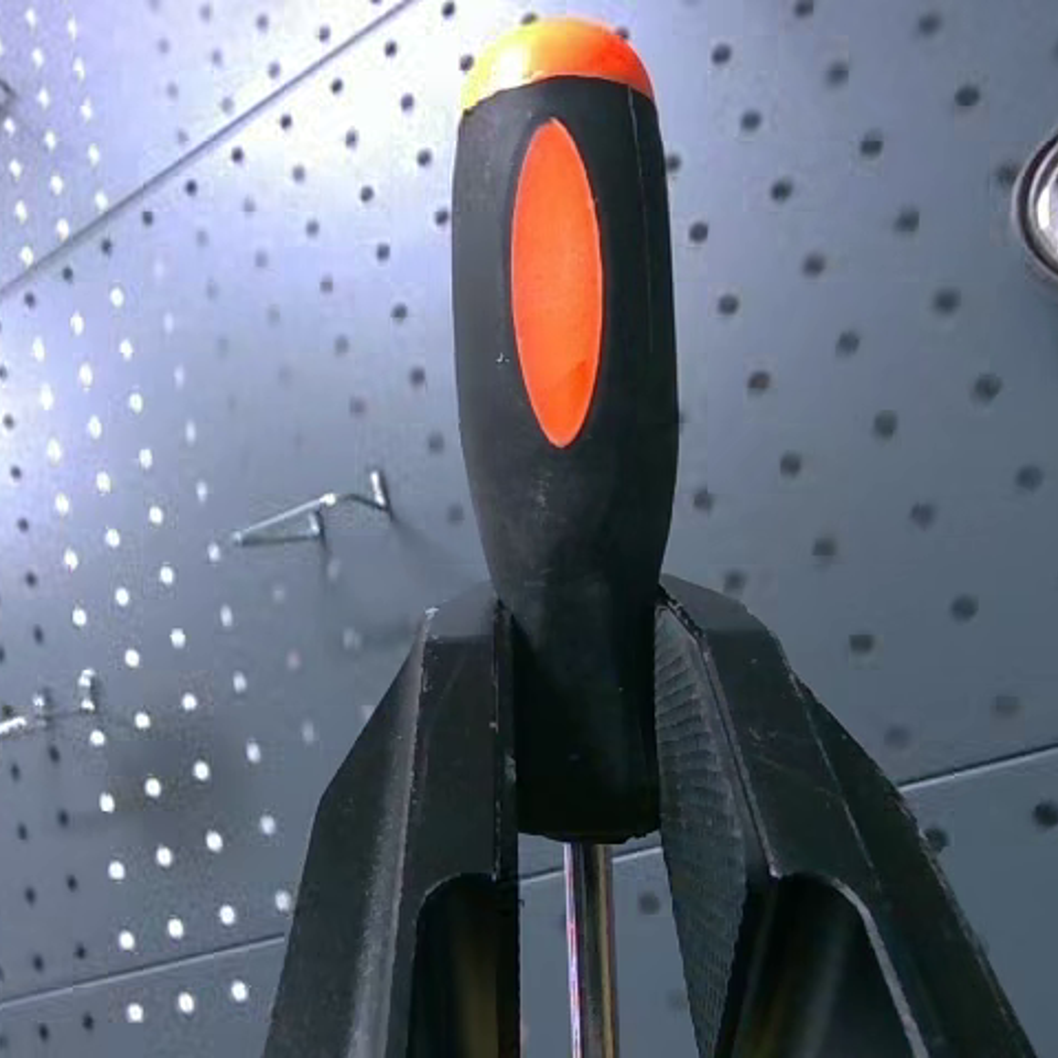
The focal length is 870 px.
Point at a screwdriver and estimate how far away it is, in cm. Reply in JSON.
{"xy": [565, 419], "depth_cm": 8.6}
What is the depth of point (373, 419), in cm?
31.0
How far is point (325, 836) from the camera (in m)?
0.067
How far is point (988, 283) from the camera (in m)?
0.227
